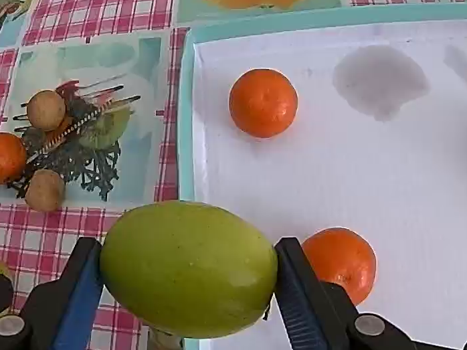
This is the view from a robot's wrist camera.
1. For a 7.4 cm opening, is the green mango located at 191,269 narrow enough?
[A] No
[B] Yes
[B]
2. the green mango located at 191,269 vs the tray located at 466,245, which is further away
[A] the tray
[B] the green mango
[A]
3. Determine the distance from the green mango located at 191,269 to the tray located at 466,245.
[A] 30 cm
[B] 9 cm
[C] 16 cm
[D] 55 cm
[C]
